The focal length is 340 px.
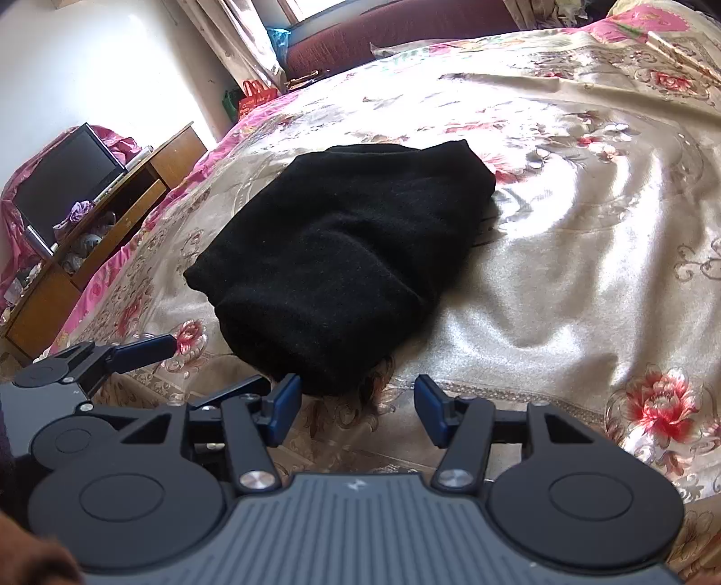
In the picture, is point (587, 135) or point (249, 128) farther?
point (249, 128)

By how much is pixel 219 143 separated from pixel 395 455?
1.271 meters

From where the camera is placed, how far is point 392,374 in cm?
19.8

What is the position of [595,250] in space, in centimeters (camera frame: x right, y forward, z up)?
(18.1, 20.5, 4.2)

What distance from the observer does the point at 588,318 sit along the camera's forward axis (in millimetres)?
178

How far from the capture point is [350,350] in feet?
0.573

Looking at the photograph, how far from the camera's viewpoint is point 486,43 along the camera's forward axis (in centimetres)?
78.3

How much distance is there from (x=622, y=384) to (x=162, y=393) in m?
0.370

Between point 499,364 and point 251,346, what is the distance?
0.545 feet

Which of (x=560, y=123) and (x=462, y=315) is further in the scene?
(x=560, y=123)

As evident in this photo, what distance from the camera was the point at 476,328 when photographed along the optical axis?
0.205 meters

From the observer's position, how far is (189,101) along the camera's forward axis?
6.278ft

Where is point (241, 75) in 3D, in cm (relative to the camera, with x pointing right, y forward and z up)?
(-85.0, 197.2, 171.8)

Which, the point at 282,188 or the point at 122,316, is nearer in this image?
the point at 282,188

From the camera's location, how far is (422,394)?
4.85 inches

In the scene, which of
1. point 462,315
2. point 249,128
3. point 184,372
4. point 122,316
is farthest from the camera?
point 249,128

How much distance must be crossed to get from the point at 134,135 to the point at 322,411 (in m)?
2.197

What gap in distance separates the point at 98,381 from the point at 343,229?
0.687ft

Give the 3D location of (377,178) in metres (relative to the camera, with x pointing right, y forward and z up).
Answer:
(0.020, 0.290, 0.115)

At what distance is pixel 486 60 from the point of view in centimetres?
62.2

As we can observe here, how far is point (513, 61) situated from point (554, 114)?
0.381 metres

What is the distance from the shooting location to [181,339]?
33.9 cm

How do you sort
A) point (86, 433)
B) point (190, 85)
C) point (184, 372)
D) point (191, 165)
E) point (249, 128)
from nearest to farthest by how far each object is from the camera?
point (86, 433) < point (184, 372) < point (249, 128) < point (191, 165) < point (190, 85)
